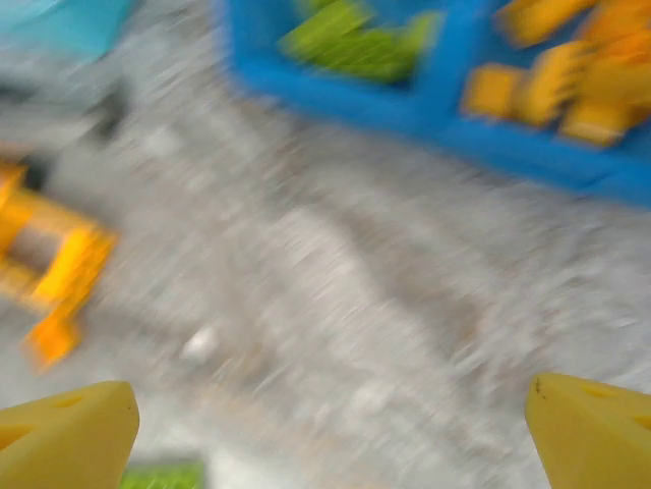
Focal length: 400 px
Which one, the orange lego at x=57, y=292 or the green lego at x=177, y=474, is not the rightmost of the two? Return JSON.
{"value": "the orange lego"}

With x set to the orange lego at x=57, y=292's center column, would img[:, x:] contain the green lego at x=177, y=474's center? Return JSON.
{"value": "yes"}

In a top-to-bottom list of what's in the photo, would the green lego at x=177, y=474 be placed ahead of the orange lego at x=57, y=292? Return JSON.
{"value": "no"}

